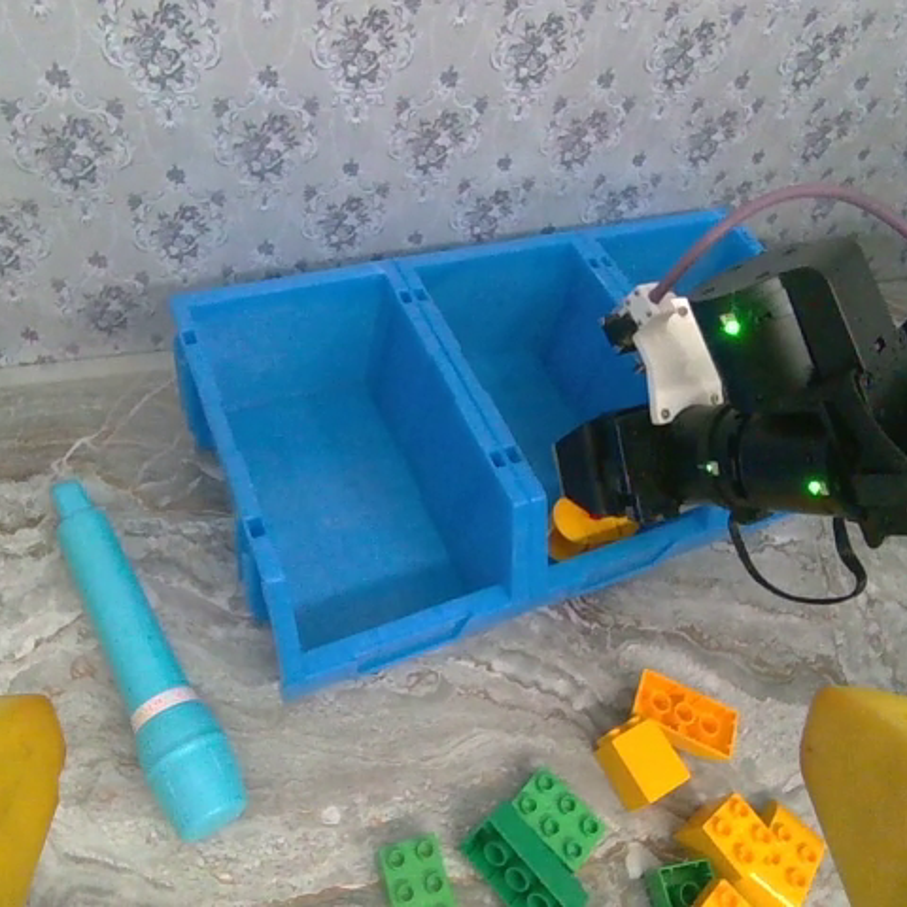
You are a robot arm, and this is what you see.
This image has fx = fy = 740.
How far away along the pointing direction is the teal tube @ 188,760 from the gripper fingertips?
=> Measured along the approach axis, the fingertips are short of the teal tube @ 188,760 by 19.9 centimetres.
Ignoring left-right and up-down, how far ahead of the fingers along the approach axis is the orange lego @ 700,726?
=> The axial distance from the jaws to the orange lego @ 700,726 is 26.9 centimetres.
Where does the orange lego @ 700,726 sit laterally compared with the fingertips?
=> Compared with the fingertips, the orange lego @ 700,726 sits off to the side by 16.9 centimetres right.
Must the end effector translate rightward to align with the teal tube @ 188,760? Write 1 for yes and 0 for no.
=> 0
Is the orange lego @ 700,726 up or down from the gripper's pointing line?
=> In the tool frame, pointing straight at the orange lego @ 700,726 requires the gripper to move down.
